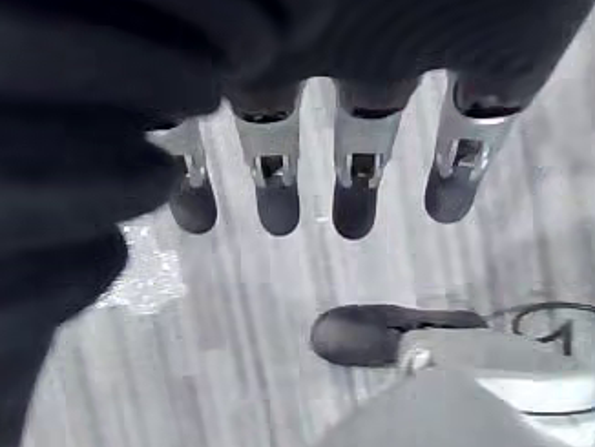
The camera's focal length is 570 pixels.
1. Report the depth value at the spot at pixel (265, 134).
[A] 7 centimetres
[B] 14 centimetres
[B]
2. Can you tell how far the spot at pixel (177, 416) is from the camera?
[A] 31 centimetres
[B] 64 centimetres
[B]
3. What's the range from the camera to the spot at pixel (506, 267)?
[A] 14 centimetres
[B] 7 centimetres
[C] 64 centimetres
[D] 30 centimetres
[C]
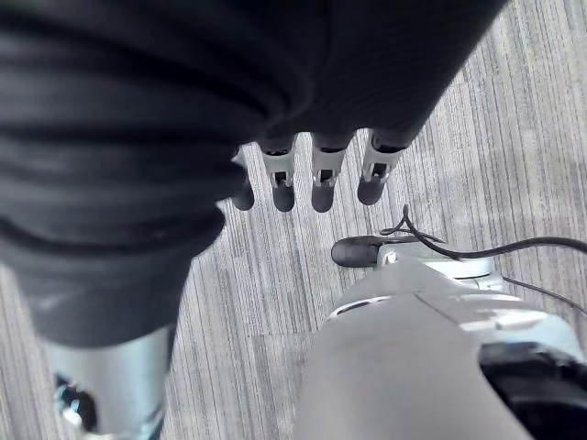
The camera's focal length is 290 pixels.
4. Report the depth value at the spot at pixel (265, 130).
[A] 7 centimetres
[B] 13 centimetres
[A]
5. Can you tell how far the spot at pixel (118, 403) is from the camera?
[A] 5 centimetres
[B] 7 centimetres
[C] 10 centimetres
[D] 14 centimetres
[B]
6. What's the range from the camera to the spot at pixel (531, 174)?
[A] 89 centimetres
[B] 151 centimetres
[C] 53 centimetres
[C]
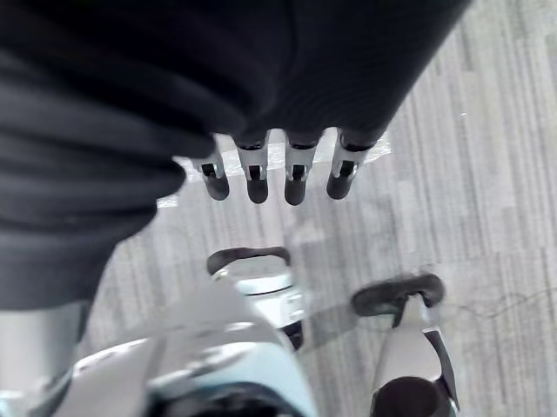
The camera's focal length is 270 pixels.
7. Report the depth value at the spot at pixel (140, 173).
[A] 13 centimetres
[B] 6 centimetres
[B]
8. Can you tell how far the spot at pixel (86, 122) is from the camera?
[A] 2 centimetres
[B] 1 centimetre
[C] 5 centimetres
[C]
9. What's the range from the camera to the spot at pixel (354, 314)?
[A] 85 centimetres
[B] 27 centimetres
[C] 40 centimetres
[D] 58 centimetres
[D]
